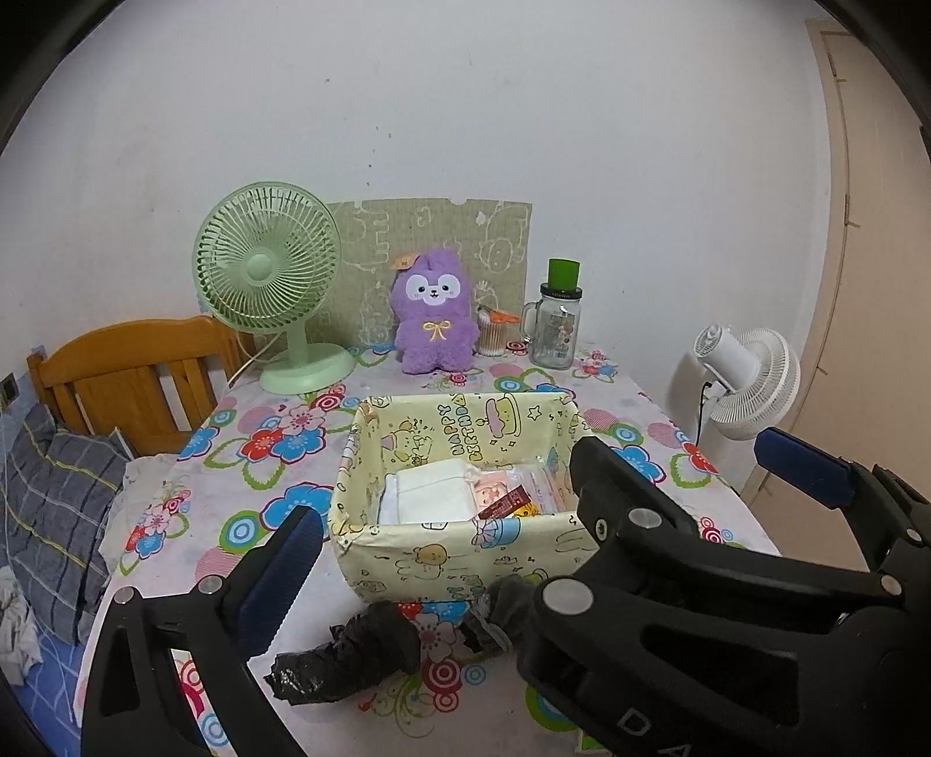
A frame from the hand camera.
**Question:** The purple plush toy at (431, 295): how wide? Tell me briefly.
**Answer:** Around 12.1 centimetres, I'd say.

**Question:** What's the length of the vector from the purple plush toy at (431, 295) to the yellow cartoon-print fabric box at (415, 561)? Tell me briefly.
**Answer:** Approximately 45.8 centimetres.

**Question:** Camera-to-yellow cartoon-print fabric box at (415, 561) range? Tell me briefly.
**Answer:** It's roughly 20.7 centimetres from the lens.

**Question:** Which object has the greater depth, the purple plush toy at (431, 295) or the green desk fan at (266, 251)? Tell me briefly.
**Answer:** The purple plush toy is further.

